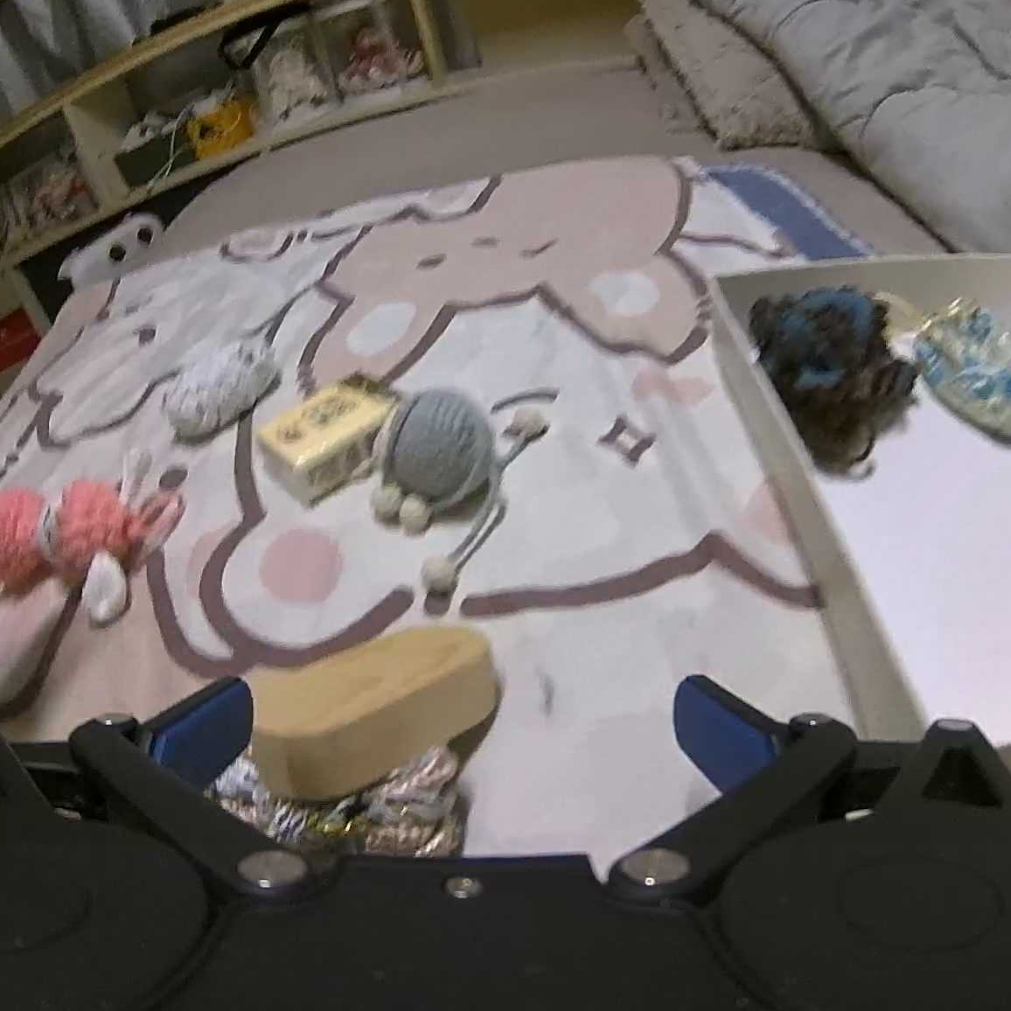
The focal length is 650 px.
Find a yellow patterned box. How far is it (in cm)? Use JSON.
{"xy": [324, 430], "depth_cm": 31.0}
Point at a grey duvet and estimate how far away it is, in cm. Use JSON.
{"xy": [935, 71], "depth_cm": 38.4}
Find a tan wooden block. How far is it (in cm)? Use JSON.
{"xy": [376, 700], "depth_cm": 18.2}
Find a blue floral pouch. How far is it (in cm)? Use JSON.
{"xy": [996, 376], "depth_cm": 21.8}
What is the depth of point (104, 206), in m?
1.012
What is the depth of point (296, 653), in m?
0.247
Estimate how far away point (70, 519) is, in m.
0.276
